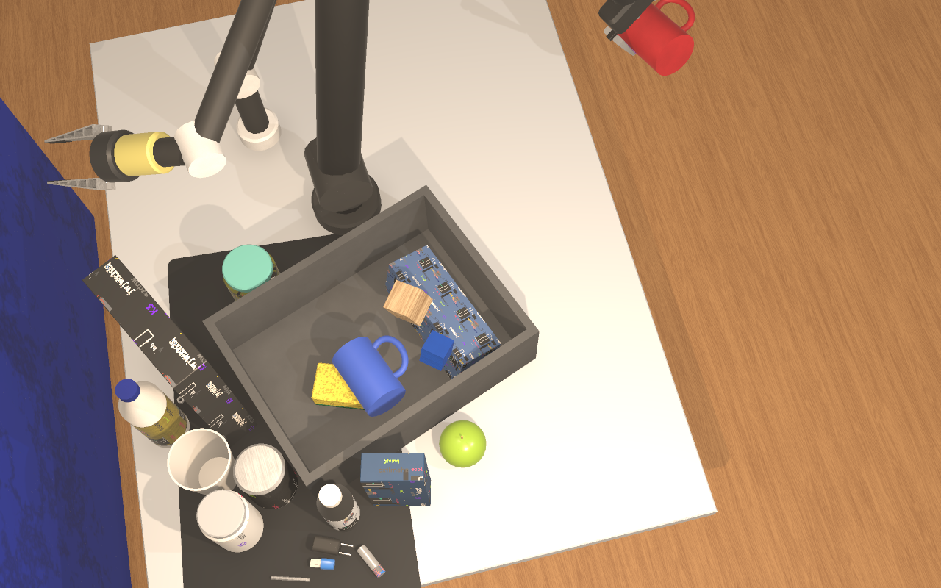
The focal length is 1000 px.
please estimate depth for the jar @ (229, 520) 1.37 m
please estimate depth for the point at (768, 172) 2.40 m
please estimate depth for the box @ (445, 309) 1.52 m
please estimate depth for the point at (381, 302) 1.62 m
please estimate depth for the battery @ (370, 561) 1.45 m
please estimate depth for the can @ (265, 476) 1.40 m
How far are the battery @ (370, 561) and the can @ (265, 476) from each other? 0.20 m
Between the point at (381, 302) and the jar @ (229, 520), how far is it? 0.43 m
